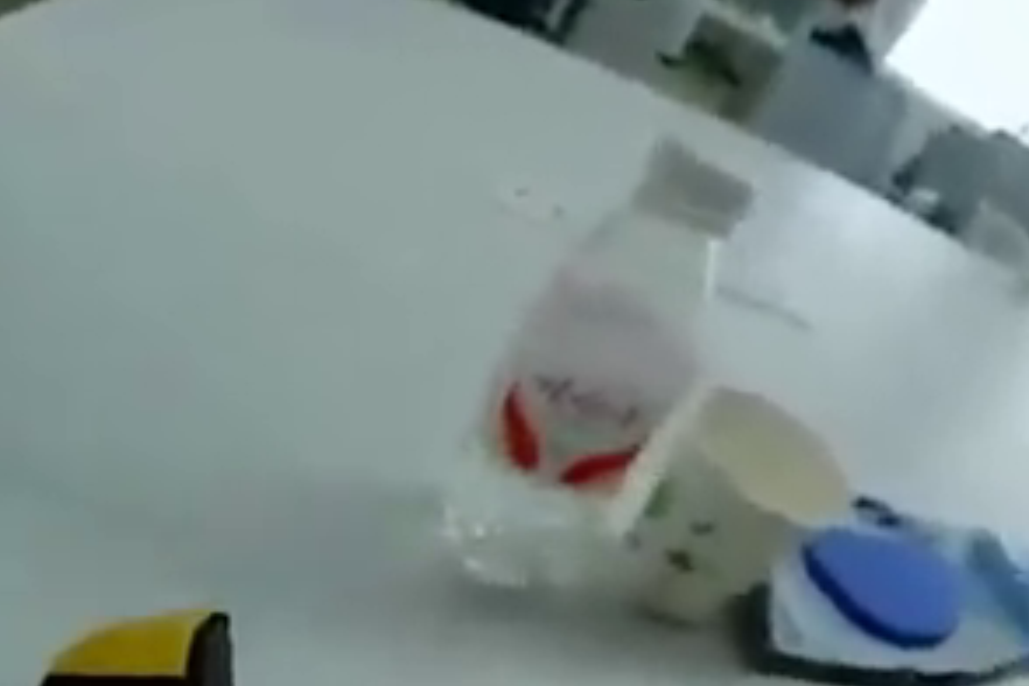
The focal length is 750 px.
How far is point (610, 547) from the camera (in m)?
0.312
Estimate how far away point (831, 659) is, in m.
0.293
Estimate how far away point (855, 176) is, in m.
2.212
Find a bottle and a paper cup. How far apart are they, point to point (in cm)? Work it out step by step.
Bottle: at (603, 358), depth ~ 21.6 cm
Paper cup: at (750, 481), depth ~ 26.1 cm
Difference in the image plane ~ 7.1 cm
Depth difference = 26.1 - 21.6 = 4.5 cm
Distance = sqrt(difference in the image plane**2 + depth difference**2) = sqrt(7.1**2 + 4.5**2) = 8.4 cm
